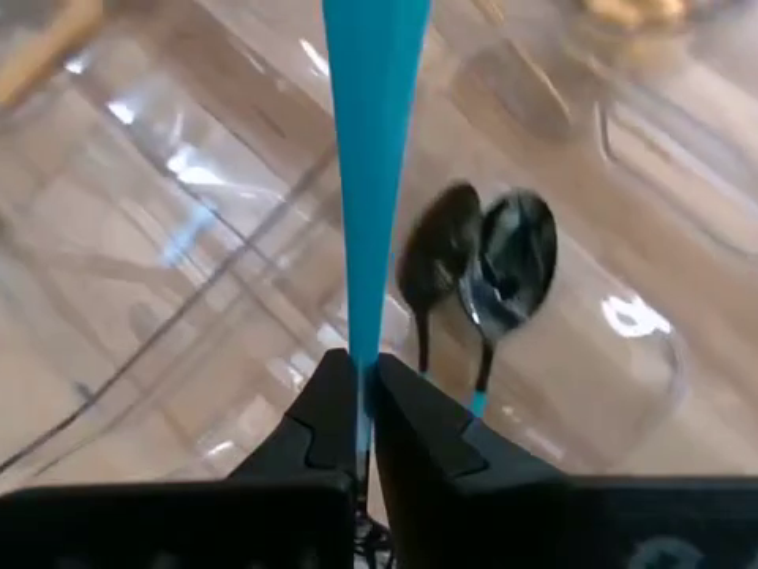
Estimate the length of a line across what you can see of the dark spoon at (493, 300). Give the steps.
True span ≈ 3.7 cm
Endpoints: (459, 288), (533, 314)
Apparent span = sqrt((533 - 459)^2 + (314 - 288)^2) = 78 px
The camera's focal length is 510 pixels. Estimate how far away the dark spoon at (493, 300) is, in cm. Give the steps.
Distance = focal length * true span / apparent span = 510 * 3.7 / 78 = 24.2 cm
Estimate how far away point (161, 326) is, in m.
0.287
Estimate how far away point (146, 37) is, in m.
0.310
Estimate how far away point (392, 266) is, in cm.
26.5
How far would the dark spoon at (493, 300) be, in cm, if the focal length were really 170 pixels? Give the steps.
Distance = focal length * true span / apparent span = 170 * 3.7 / 78 = 8.1 cm
